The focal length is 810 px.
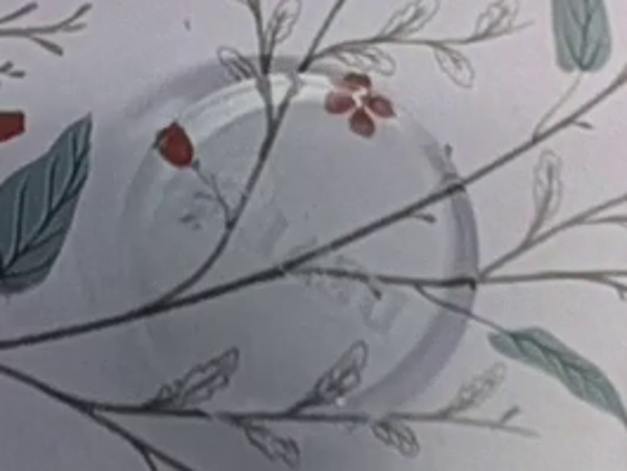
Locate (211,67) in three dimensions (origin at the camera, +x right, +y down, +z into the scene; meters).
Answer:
(-0.018, -0.030, 0.140)

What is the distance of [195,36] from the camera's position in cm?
14.0

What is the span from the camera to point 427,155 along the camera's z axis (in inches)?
5.66

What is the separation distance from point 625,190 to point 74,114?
4.05 inches

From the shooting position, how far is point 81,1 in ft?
0.452

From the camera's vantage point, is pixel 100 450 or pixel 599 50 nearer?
pixel 100 450

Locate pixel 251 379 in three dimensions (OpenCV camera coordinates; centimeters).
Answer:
(-1.0, 2.5, 13.6)

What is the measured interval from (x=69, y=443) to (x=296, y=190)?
0.192ft

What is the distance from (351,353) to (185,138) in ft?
0.154

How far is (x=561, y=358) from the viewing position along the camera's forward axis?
0.472 feet

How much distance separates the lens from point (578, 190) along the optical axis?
5.80 inches

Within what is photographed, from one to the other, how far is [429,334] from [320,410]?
23 mm

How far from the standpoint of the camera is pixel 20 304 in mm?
131

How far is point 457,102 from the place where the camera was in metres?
0.146

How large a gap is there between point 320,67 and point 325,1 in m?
0.013

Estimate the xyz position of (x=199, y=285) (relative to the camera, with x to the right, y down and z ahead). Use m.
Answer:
(-0.019, 0.008, 0.136)

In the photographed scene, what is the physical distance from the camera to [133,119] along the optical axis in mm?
137

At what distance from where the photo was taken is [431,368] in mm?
140

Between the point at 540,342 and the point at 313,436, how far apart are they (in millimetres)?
45
